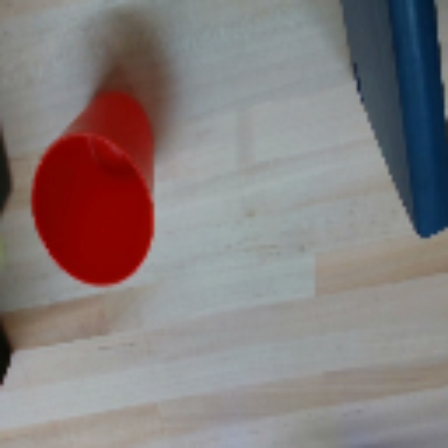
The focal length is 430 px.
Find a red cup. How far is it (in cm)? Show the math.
Location: (92, 211)
Edges: (33, 189), (148, 189)
Size in pixels = 148 - 33 = 115 px
True size ≈ 7.9 cm
Distance = focal length × true size / size in pixels = 430 × 7.9 / 115 = 29.5 cm
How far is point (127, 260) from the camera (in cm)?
28.3
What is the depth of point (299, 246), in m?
0.376
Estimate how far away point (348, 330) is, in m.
0.409
